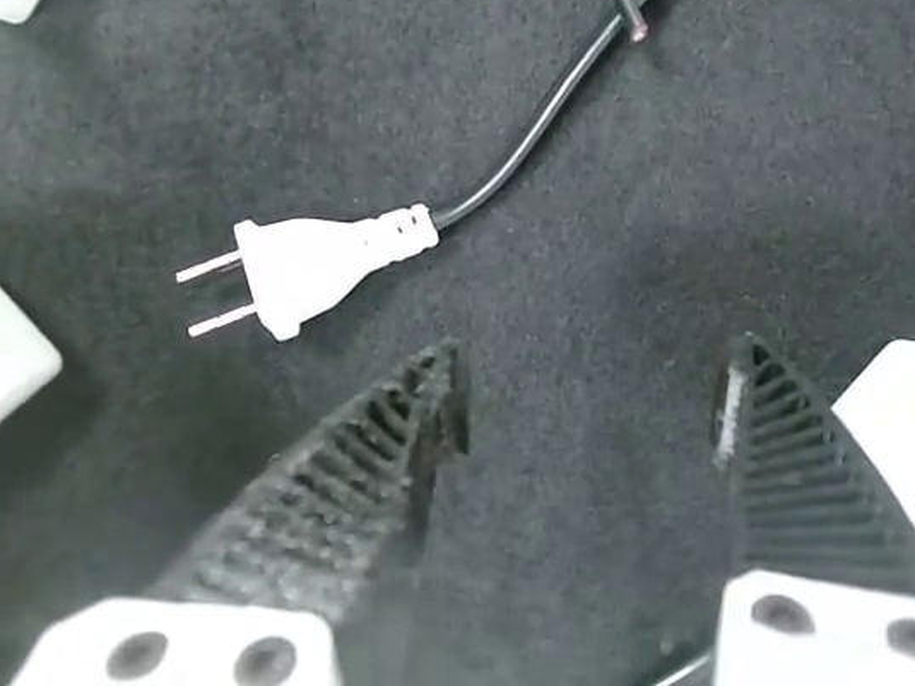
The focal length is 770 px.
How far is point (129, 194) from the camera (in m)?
0.169
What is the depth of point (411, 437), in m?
0.106
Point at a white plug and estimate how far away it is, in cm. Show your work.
Pixel: (303, 262)
Opposite edges: (304, 219), (312, 314)
Span in the image = √((312 - 304)² + (314 - 219)²) = 95 px
Physical span ≈ 2.0 cm
Depth = focal length · physical span / span in the image = 770 · 2.0 / 95 = 16.2 cm
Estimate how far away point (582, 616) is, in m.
0.160
